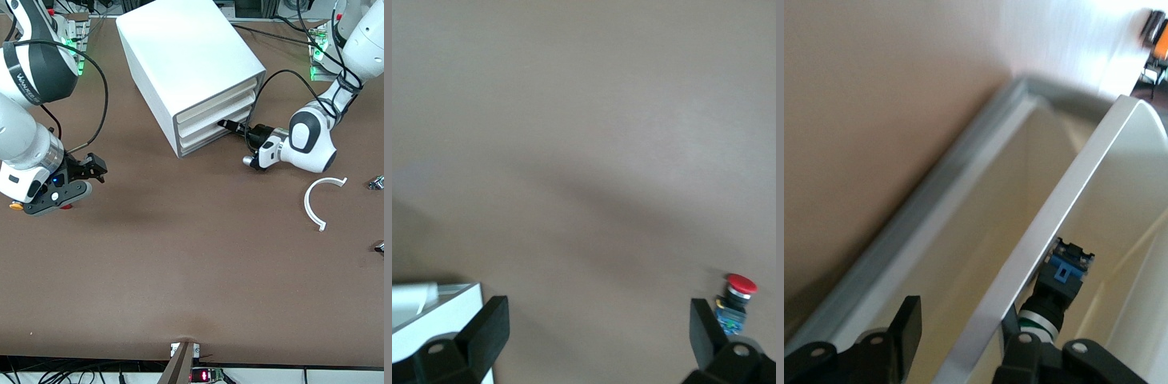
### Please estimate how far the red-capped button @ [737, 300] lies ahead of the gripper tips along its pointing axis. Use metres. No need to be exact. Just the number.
0.23

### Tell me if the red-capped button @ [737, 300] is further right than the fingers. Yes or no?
Yes.

